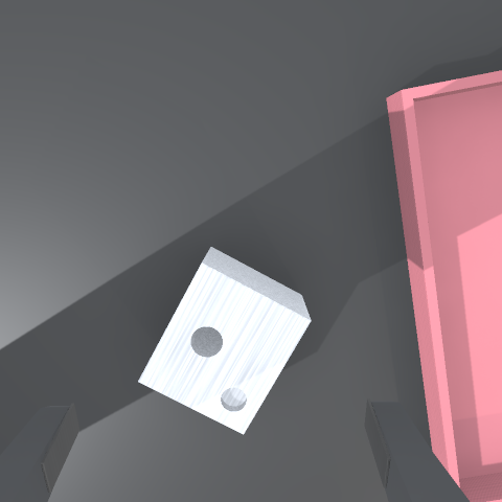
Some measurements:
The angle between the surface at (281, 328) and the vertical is 90 deg.
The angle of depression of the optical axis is 80 deg.
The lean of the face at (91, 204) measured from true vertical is 90 deg.
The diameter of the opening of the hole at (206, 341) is 1.4 cm.
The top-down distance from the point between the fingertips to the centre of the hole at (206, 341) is 2.6 cm.
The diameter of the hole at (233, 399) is 1.2 cm.
